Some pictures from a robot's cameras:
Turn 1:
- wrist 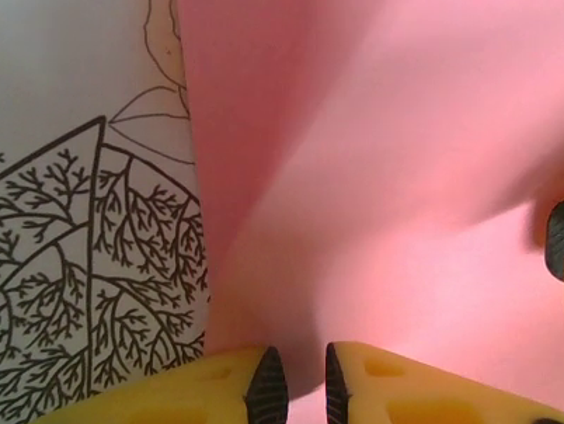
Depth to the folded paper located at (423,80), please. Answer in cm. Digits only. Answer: 9.1
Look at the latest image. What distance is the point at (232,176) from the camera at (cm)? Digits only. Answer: 8.2
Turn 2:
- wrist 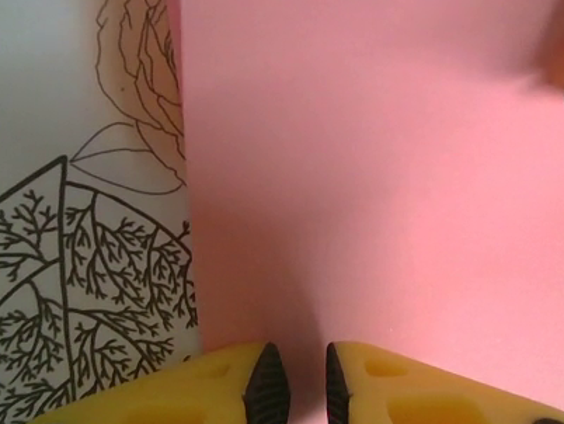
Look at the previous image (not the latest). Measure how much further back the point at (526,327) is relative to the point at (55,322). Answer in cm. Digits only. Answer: 3.8
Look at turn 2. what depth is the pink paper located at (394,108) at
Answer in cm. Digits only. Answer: 9.0
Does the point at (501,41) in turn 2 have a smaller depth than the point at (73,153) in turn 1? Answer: no
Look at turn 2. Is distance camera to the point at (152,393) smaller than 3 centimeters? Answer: no
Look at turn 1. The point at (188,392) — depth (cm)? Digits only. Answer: 7.4
